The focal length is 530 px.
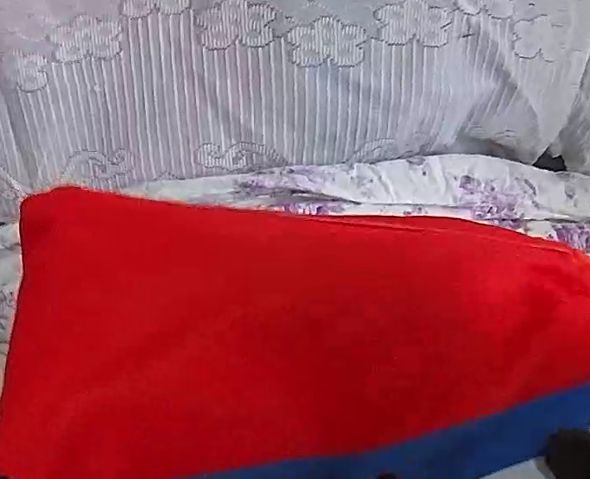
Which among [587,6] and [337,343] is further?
[587,6]

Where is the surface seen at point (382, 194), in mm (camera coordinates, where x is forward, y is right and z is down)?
(401, 67, -35)

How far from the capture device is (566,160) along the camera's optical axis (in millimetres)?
466

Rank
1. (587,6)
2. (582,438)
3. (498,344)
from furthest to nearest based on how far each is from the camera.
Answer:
(587,6), (498,344), (582,438)

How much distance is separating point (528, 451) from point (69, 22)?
376mm

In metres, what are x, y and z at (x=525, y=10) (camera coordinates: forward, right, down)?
(0.361, 0.185, -0.184)

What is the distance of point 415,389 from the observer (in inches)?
6.14

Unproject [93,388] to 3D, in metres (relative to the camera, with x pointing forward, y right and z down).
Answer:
(0.155, -0.064, 0.047)

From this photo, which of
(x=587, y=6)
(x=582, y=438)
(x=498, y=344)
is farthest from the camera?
(x=587, y=6)

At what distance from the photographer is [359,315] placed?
17.1 cm

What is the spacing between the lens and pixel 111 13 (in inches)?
13.47

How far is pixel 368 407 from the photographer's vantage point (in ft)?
0.503

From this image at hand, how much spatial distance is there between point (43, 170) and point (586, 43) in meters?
0.472

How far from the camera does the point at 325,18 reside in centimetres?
35.4

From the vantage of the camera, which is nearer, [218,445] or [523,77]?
[218,445]

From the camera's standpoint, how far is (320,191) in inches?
15.59

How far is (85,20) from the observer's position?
1.121 feet

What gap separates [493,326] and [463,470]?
49 mm

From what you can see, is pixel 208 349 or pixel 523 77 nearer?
pixel 208 349

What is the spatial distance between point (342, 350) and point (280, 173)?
25.8 cm

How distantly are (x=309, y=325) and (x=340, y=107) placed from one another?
25.2 centimetres

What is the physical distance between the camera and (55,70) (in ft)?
1.177

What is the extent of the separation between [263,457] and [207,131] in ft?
0.983
